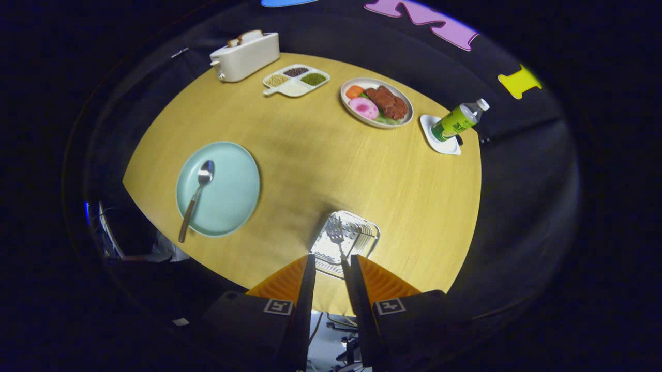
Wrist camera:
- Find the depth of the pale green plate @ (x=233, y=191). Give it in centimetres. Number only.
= 29.7
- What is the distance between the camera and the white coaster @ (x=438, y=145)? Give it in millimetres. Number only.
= 387
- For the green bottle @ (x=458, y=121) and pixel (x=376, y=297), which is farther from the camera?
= green bottle @ (x=458, y=121)
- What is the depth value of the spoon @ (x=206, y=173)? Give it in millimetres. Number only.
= 289
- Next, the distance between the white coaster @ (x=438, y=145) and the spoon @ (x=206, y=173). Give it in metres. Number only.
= 0.580
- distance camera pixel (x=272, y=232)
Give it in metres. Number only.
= 0.299
